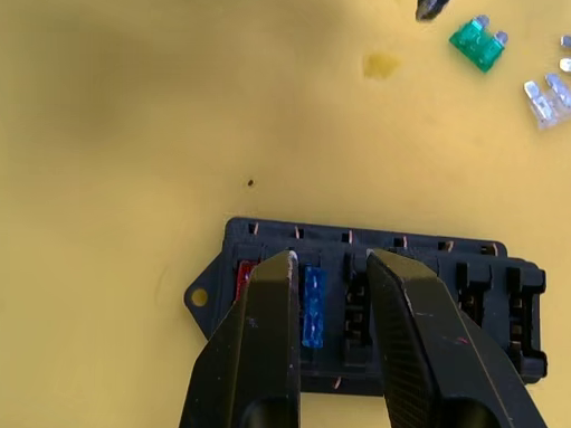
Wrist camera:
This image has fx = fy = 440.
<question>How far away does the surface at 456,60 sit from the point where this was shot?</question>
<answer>160 millimetres.</answer>
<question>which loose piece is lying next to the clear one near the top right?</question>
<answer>the green one</answer>
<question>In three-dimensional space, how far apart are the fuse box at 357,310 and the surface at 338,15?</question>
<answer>106 millimetres.</answer>
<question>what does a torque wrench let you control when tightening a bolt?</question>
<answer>how much torque is applied</answer>
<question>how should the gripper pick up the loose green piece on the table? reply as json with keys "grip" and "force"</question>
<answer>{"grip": "pinch the plastic body by its sides, keeping off the metal prongs", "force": "light"}</answer>
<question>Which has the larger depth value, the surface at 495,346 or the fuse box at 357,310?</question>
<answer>The fuse box at 357,310.</answer>
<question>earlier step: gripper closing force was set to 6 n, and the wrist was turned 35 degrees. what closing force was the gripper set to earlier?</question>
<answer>the gripper's closing force was set to 6 n.</answer>
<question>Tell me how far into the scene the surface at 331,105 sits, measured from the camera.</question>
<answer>153 millimetres.</answer>
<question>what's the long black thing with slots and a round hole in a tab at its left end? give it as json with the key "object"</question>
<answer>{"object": "fuse box"}</answer>
